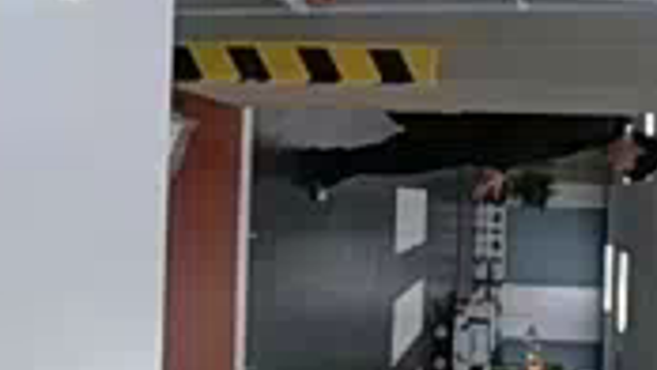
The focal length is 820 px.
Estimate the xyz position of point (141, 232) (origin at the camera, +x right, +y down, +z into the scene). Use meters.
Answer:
(-0.110, 0.029, 0.505)

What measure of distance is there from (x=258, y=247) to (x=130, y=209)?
286.6 centimetres

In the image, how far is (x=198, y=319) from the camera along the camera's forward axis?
2751 millimetres

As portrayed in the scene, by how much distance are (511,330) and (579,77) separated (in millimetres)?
8313

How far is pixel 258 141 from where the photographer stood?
3310 millimetres

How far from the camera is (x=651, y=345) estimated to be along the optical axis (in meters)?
8.909

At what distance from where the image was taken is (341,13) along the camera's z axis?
212.1cm

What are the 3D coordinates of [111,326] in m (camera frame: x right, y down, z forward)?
(-0.121, 0.080, 0.475)

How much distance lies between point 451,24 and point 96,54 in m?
1.702

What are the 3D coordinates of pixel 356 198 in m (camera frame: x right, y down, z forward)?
(0.193, 0.086, 5.183)

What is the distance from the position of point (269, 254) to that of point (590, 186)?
7086 mm

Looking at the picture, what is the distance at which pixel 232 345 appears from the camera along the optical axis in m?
3.076

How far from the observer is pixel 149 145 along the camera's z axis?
0.512 m

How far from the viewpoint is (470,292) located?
9.981 m

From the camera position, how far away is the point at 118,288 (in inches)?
19.04

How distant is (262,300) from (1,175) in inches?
122.08

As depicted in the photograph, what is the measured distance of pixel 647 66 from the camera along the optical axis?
76.41 inches

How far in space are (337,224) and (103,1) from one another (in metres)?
4.306
